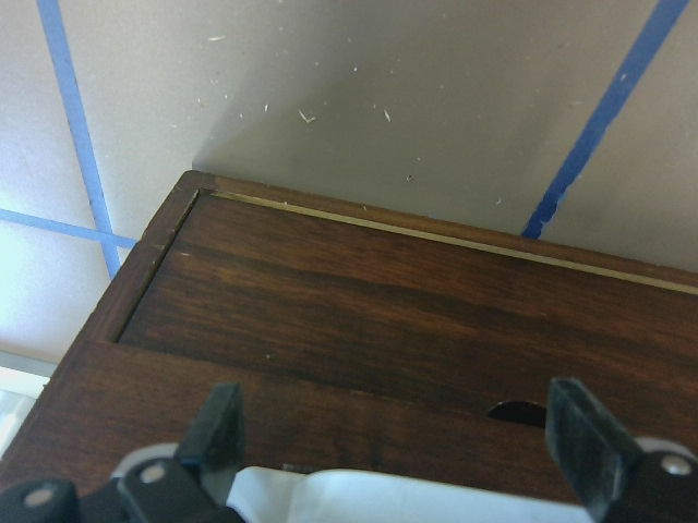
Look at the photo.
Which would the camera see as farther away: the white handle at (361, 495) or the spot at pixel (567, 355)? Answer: spot at pixel (567, 355)
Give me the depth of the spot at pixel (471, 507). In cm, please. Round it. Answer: 15
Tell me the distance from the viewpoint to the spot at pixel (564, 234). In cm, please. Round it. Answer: 27
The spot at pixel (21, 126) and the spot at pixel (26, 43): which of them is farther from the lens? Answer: spot at pixel (21, 126)
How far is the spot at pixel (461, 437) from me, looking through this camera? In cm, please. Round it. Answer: 17
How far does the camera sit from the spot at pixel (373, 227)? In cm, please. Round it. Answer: 26
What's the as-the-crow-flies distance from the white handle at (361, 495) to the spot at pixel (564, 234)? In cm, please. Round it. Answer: 18
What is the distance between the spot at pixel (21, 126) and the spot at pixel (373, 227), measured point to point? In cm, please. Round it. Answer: 19
